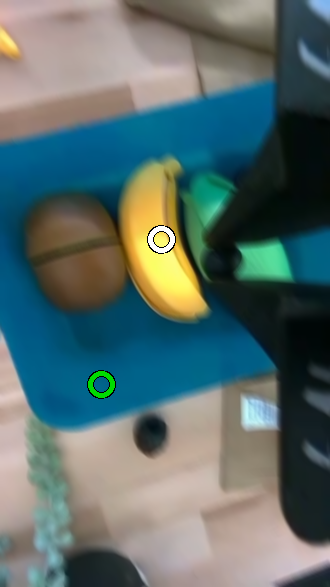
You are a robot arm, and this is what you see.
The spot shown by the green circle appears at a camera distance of sixteen centimetres.
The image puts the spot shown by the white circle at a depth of sixteen centimetres.
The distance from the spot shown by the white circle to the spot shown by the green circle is nine centimetres.
